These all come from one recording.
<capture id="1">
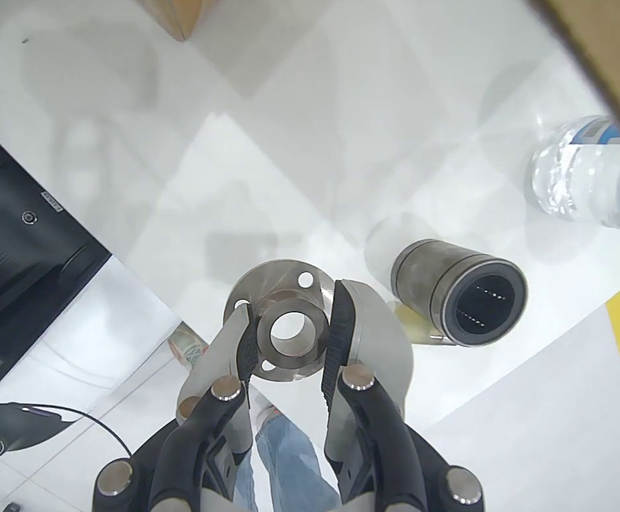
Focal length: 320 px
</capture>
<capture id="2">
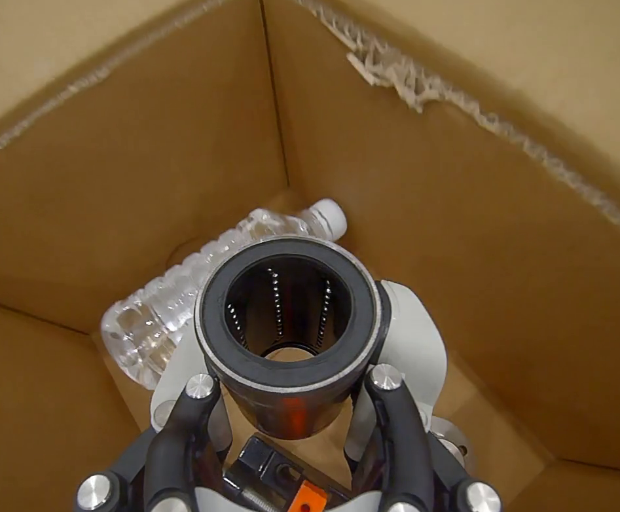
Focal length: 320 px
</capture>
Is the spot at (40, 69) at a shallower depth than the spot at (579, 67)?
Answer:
No.
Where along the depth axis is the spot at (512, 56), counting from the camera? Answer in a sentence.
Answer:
The camera is separated from the spot at (512, 56) by 0.115 metres.
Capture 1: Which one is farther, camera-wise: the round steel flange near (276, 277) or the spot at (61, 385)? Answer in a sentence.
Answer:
In terms of distance to the camera, between the round steel flange near (276, 277) and the spot at (61, 385) the larger belongs to the spot at (61, 385).
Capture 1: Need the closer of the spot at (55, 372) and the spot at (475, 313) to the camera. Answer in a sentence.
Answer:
When the spot at (55, 372) and the spot at (475, 313) are compared by distance to the camera, the closer is the spot at (475, 313).
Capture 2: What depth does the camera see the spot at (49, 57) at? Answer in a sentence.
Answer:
The distance from the camera to the spot at (49, 57) is 0.143 metres.
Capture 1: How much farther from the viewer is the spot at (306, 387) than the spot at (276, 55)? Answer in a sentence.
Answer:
Along the optical axis, the spot at (306, 387) is offset behind the spot at (276, 55) by 0.054 metres.
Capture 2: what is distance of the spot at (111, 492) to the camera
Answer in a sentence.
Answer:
Seen from the camera, the spot at (111, 492) lies at a depth of 0.055 metres.
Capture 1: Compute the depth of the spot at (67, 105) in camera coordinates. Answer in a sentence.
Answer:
From where the picture was taken, the spot at (67, 105) is about 0.180 metres away.
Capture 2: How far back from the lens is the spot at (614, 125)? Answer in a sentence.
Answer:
The estimated depth of the spot at (614, 125) from the camera is 0.102 metres.
